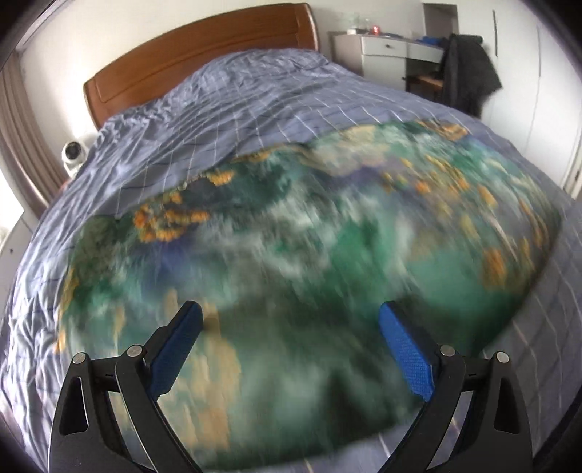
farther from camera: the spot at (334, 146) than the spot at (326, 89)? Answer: no
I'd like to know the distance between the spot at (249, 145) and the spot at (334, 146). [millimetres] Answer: 213
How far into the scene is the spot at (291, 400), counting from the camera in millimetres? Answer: 79
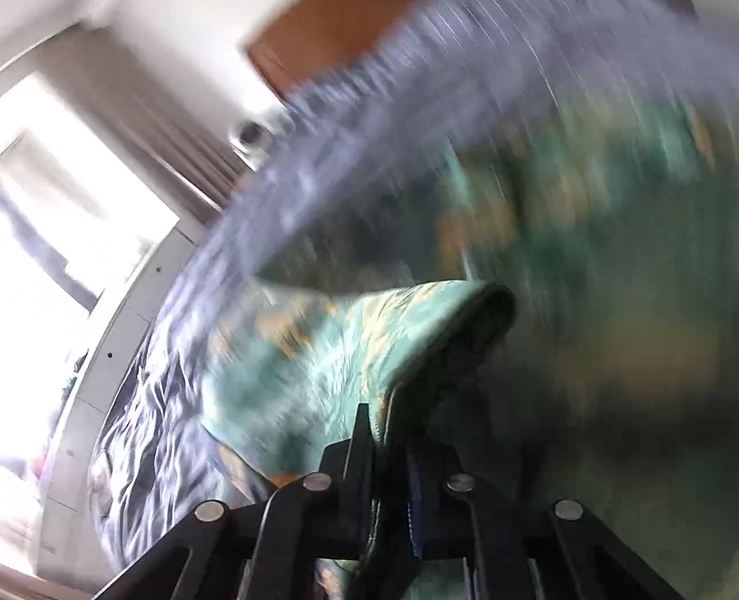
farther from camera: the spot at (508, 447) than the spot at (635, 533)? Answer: yes
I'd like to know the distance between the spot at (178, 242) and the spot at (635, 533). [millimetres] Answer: 2479
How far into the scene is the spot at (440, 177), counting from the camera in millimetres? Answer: 359
